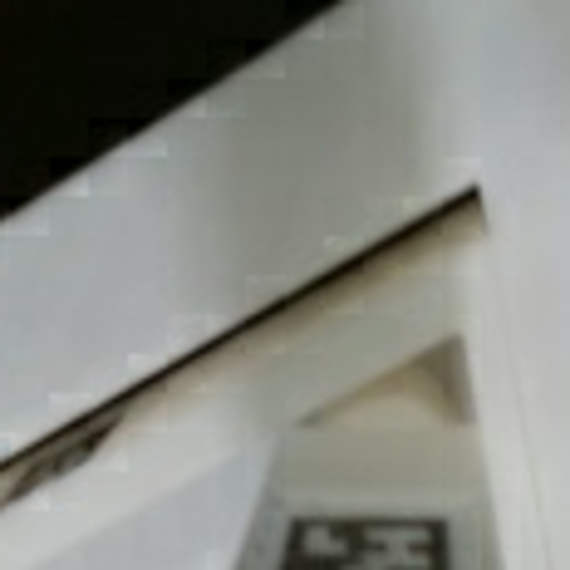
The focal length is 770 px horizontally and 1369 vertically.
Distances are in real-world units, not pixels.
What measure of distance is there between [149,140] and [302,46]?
0.03m

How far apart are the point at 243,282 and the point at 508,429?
0.04m

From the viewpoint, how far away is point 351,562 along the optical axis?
0.319 ft

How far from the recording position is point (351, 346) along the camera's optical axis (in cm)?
11.7

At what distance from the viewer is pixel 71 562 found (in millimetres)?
158

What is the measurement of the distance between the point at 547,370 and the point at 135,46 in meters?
0.08

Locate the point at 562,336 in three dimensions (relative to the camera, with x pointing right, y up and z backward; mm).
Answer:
(41, -4, -113)

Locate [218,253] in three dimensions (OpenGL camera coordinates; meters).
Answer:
(-0.010, 0.003, -0.119)

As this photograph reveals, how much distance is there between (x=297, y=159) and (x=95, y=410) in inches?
1.65

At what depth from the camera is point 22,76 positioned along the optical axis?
150 mm

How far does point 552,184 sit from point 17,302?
0.08m

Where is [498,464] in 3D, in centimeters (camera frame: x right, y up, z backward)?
(3.3, -1.6, -11.7)

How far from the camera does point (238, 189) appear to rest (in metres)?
0.12

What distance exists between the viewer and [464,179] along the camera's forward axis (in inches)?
4.41

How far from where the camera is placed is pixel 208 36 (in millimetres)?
143

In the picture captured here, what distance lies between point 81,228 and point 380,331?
0.156ft

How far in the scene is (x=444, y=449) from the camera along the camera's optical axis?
0.392 feet

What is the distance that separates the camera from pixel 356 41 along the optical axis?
0.11 meters
